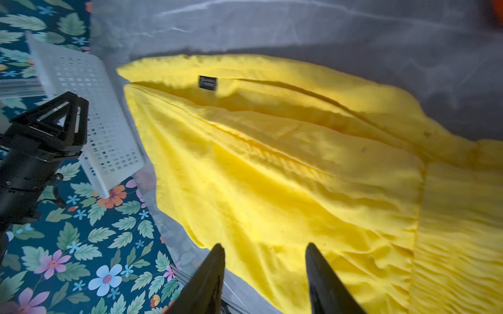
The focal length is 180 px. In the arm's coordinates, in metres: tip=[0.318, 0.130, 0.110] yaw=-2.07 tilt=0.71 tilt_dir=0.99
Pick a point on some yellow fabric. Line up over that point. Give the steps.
Yellow fabric: pixel (296, 157)
Where the gripper would land: (261, 251)
Error right in the picture ≈ -0.010 m (as if seen from straight overhead; perspective puts the point's pixel right of the landing spot)
Error up in the picture ≈ 0.031 m
Picture right, in the arm's axes = (cos(yaw), sin(yaw)) = (cos(-2.07), sin(-2.07)) = (-0.479, -0.878)
Picture up, in the arm's axes = (-sin(yaw), cos(yaw)) = (0.878, -0.479)
Move = error right · picture right + error up · picture up = -0.010 · (-0.479, -0.878) + 0.031 · (0.878, -0.479) = (0.032, -0.006) m
Goal = tip + move = (0.318, 0.130) + (0.032, -0.006) = (0.350, 0.124) m
Distance to move = √(0.032² + (-0.006)²) = 0.033 m
Lined up before moving (within 0.02 m)? 0.033 ≥ 0.02, so no
